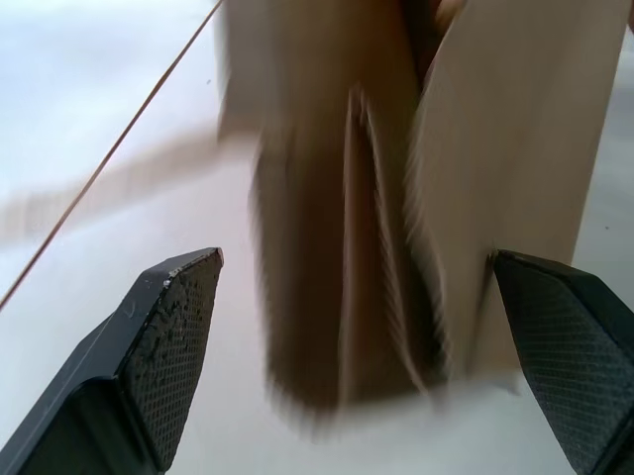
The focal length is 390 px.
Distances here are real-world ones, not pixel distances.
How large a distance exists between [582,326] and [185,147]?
20.7 centimetres

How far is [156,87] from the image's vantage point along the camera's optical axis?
0.246 meters

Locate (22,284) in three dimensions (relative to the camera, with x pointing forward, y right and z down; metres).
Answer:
(0.170, -0.129, 0.020)

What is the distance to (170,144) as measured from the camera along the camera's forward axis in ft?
0.725

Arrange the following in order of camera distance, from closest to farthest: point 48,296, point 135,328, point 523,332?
point 135,328
point 523,332
point 48,296

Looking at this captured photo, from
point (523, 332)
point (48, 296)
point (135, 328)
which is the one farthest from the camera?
point (48, 296)

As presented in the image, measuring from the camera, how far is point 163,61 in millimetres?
261

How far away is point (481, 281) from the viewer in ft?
0.304

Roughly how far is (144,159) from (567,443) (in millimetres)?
216

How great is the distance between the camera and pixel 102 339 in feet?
0.198

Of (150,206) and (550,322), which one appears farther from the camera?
(150,206)

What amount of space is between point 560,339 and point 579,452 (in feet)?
0.063

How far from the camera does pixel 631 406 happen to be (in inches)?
2.26

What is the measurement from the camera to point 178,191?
204 mm

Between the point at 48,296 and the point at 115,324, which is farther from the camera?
the point at 48,296

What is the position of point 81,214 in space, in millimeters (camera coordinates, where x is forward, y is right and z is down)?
(192, -116, -12)

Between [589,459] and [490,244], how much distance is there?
0.156 ft

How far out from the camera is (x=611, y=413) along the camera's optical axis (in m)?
0.060

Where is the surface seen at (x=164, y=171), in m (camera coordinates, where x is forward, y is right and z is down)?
(0.210, -0.081, -0.036)

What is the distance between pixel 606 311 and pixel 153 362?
0.077 meters

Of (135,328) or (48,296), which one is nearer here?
(135,328)

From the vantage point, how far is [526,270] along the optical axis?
0.084 m
